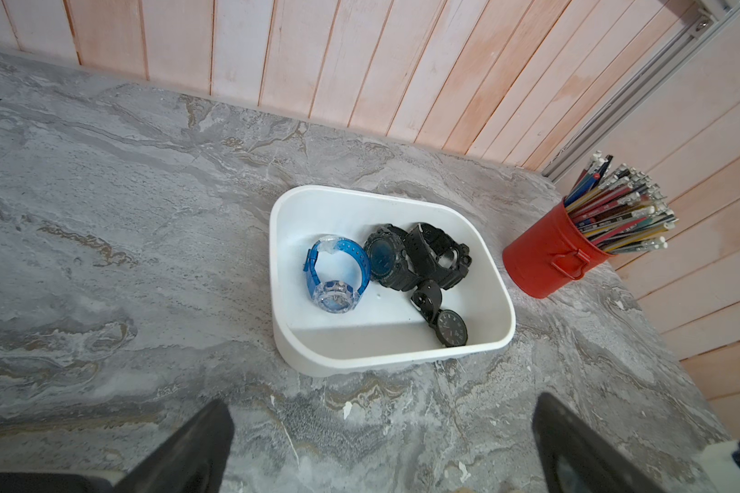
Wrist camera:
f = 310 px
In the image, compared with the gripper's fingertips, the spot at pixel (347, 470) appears lower.
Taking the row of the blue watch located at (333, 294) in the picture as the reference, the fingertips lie below it.
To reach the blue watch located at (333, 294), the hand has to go left.
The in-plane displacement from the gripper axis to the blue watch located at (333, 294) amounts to 2 in left and 3 in down.
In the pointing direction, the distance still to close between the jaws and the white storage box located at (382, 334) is 7 in.
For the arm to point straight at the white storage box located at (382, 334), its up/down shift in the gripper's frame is 5 in down.
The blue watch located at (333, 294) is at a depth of 11 in.
